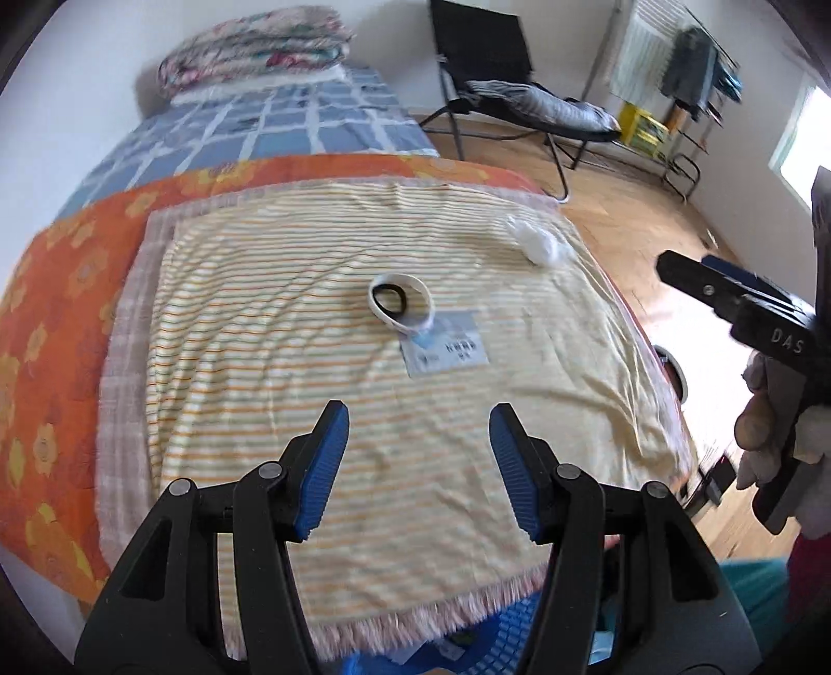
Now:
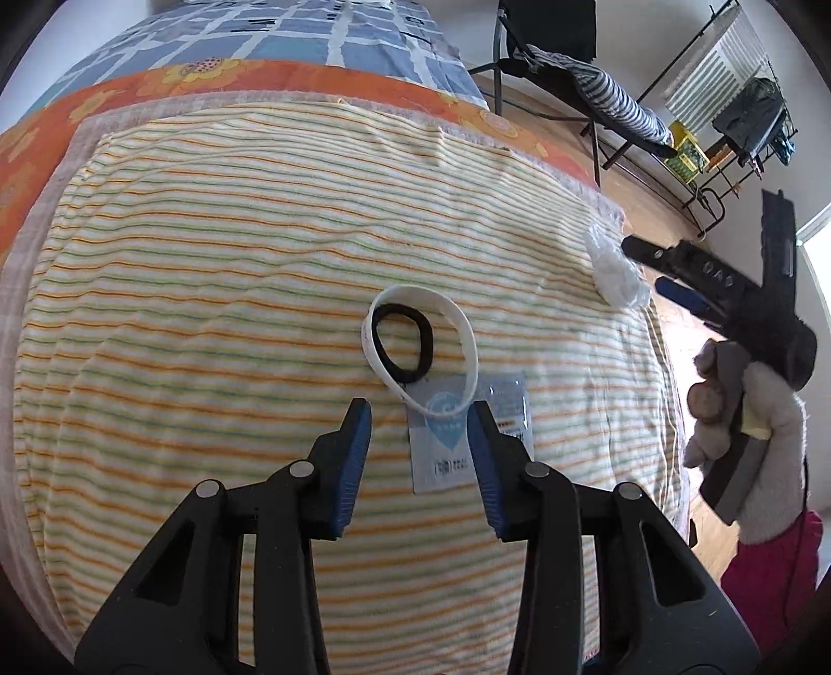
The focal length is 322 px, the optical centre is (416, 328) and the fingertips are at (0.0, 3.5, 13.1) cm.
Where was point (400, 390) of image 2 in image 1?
[392, 320]
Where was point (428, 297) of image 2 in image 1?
[402, 278]
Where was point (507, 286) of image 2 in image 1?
[453, 267]
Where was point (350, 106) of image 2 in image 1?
[337, 184]
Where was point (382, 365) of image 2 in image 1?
[381, 311]
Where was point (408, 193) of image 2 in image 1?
[383, 229]
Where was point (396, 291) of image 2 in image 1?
[383, 277]
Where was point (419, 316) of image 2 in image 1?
[398, 288]
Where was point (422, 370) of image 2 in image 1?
[403, 312]
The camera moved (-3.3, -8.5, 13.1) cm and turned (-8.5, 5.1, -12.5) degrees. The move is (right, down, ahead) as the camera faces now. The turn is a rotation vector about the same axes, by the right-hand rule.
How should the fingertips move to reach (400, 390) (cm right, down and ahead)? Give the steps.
Match in image 1: (392, 320)
Lens distortion: small
Without the rotation = (392, 320) rotated by (8.5, -5.1, 12.5) degrees = (370, 263)
Parallax in y = 263 - 390 = -127 px
Pixels from centre = 263 - 328 = -65 px
Depth = (focal length * move down - pixels from centre * move ahead) / parallax = (322 * (-8.5) - (-65) * 13.1) / (-127) = (-2737 - (-851.5)) / (-127) = -1885.5 / (-127) = 14.8 cm
Right of the camera = (x - centre x) * depth / focal length = (400 - 416) * 14.8 / 322 = -0.7 cm
Down from the camera = (y - centre y) * depth / focal length = (390 - 328) * 14.8 / 322 = 2.8 cm
Offset = (right, down, depth) - fingertips = (-0.7, 2.8, 14.8) - (0.0, 3.5, 13.1) = (-0.7, -0.7, 1.7) cm
Between the fingers? no
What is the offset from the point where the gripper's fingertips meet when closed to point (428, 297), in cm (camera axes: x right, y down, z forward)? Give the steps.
Match in image 1: (402, 278)
Lens distortion: small
Without the rotation = (402, 278) rotated by (8.5, -5.1, 12.5) degrees = (389, 222)
Parallax in y = 222 - 297 = -75 px
Pixels from centre = 222 - 328 = -106 px
Depth = (focal length * move down - pixels from centre * move ahead) / parallax = (322 * (-8.5) - (-106) * 13.1) / (-75) = (-2737 - (-1388.6)) / (-75) = -1348.4 / (-75) = 18.0 cm
Right of the camera = (x - centre x) * depth / focal length = (428 - 416) * 18.0 / 322 = 0.7 cm
Down from the camera = (y - centre y) * depth / focal length = (297 - 328) * 18.0 / 322 = -1.7 cm
Offset = (right, down, depth) - fingertips = (0.7, -1.7, 18.0) - (0.0, 3.5, 13.1) = (0.7, -5.2, 4.9) cm
Between the fingers? no
